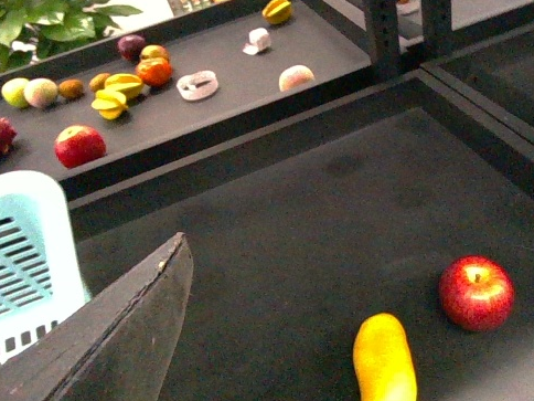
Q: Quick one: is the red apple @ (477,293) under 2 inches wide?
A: no
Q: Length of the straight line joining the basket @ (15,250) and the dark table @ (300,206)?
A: approx. 15.9 inches
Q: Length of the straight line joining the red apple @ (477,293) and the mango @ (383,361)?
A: approx. 4.8 inches
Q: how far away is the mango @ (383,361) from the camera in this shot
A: approx. 17.6 inches
